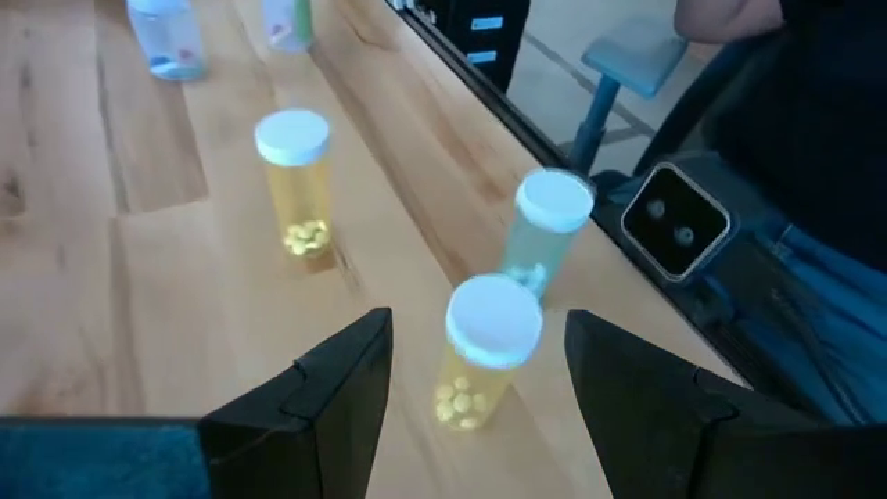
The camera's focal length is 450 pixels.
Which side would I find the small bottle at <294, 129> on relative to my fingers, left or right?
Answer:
left
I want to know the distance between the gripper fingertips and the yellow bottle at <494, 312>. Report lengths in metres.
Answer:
0.017
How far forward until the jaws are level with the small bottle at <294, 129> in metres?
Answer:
0.076
